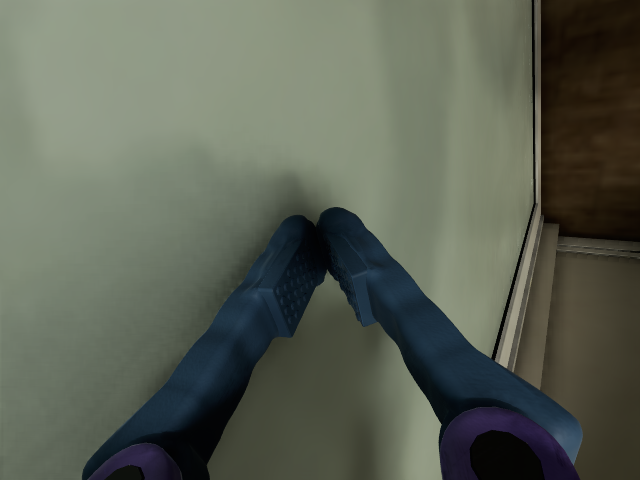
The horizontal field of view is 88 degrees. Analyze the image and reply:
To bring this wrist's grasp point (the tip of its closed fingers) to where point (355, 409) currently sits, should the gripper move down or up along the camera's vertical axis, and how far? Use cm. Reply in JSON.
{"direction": "down", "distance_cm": 10.3}

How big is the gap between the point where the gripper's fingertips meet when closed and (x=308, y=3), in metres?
0.112

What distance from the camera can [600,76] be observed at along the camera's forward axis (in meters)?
0.880

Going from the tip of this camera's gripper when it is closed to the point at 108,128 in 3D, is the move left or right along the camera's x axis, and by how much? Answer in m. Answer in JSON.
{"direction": "left", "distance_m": 0.059}

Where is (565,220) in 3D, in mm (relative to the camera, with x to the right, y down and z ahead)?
(807, -64, 1082)

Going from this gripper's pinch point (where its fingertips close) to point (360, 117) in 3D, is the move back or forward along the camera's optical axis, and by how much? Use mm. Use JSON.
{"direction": "forward", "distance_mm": 58}

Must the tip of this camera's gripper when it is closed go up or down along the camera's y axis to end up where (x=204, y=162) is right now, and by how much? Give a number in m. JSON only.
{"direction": "up", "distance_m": 0.027}

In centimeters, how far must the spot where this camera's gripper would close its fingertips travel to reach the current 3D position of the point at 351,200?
6.1

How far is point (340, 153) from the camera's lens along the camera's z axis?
17.9 centimetres

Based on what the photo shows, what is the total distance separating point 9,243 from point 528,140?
40.31 inches

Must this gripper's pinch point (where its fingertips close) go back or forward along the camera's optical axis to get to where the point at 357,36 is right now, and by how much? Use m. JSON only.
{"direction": "forward", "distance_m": 0.053}

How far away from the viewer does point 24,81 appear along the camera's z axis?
0.076 meters

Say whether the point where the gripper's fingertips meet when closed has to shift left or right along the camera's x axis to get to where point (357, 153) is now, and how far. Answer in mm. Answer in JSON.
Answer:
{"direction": "right", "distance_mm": 21}

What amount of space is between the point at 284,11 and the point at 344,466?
0.239 meters

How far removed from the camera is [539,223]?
1064mm

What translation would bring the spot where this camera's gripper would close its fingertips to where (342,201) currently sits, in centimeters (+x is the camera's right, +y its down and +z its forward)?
(1.2, -2.1, 4.6)

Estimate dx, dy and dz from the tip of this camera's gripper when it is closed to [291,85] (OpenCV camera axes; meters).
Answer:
(-0.014, -0.069, 0.011)

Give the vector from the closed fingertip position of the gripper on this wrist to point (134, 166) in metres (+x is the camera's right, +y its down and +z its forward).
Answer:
(-0.055, -0.021, -0.040)

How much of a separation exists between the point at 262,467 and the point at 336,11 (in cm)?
22.1

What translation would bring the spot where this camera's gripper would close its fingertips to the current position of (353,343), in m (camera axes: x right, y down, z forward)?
(0.019, 0.062, 0.061)
